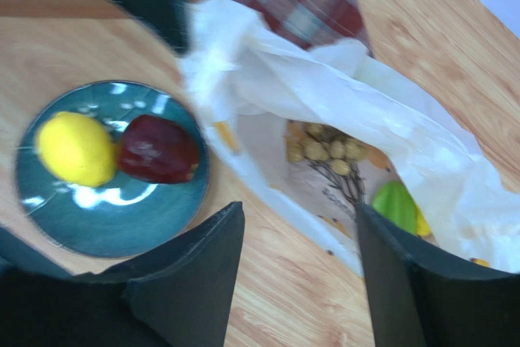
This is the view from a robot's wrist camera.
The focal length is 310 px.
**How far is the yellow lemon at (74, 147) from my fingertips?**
285 mm.

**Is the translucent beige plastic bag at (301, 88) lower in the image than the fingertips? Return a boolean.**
False.

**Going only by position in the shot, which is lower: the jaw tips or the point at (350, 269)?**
The point at (350, 269).

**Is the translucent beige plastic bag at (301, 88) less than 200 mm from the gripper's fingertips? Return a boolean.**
True

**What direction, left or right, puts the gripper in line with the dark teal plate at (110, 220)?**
Left.

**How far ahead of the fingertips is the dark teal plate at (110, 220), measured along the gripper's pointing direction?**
106 mm.

